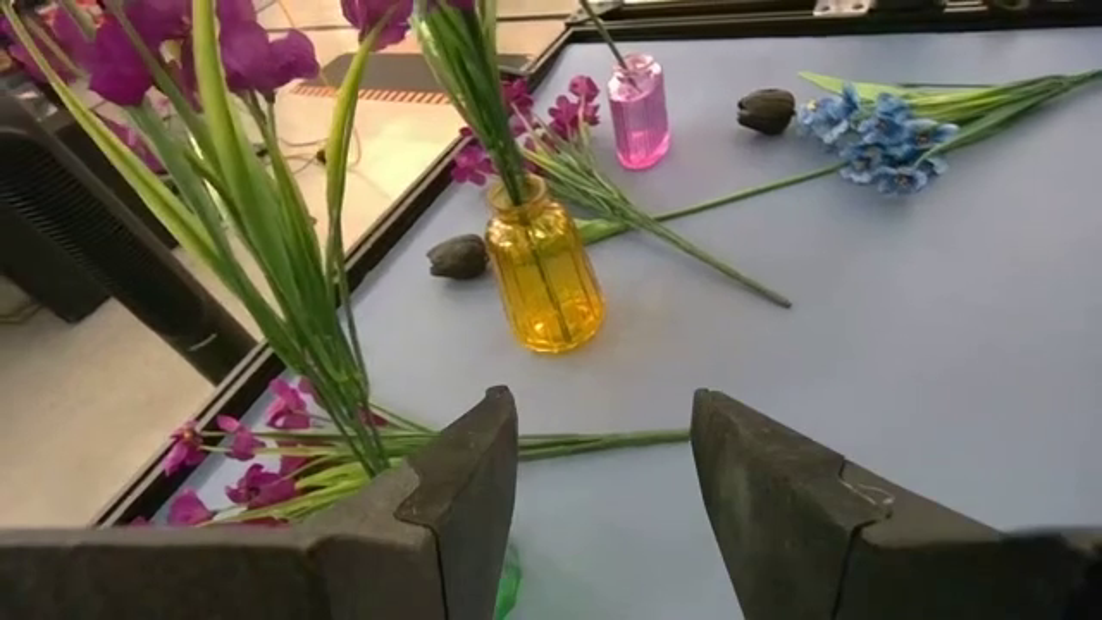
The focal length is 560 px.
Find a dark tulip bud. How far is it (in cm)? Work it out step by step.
Location: (767, 105)
Edges: (739, 112), (792, 112)
Apparent span = 792 - 739 = 53 px
True span ≈ 4.3 cm
Depth = focal length · true span / apparent span = 560 · 4.3 / 53 = 45.4 cm
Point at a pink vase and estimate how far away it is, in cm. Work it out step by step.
Location: (637, 85)
Edges: (633, 53), (644, 168)
Apparent span = √((644 - 633)² + (168 - 53)²) = 116 px
True span ≈ 9.5 cm
Depth = focal length · true span / apparent span = 560 · 9.5 / 116 = 45.9 cm
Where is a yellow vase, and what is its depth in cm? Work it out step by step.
Location: (548, 286)
Edges: (497, 278), (584, 249)
Apparent span = √((584 - 497)² + (278 - 249)²) = 92 px
True span ≈ 5.6 cm
Depth = focal length · true span / apparent span = 560 · 5.6 / 92 = 34.1 cm
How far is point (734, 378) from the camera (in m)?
0.327
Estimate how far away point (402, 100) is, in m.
2.824
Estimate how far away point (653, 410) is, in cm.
32.6
